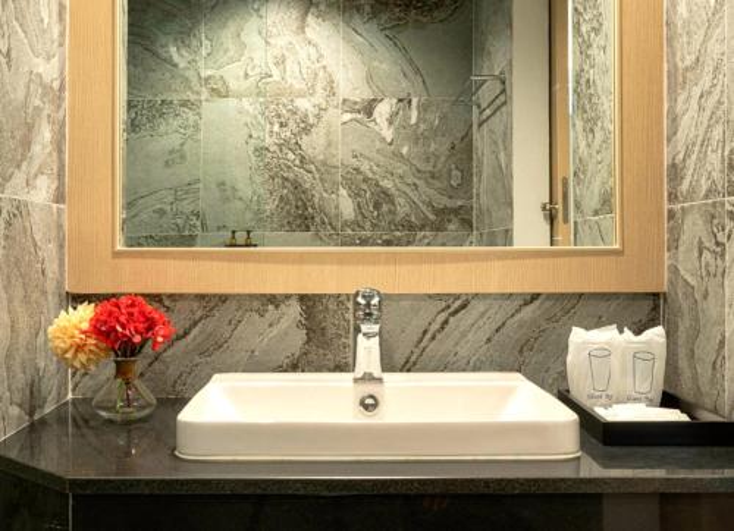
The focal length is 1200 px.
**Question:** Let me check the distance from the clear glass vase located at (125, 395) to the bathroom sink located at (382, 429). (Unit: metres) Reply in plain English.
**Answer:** 0.45 metres

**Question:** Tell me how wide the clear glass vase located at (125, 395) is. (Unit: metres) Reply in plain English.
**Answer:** Probably around 0.08 metres.

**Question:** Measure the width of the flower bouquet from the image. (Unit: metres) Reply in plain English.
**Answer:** Looks like 0.18 metres.

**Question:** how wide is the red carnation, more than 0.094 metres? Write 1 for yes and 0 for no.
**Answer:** 1

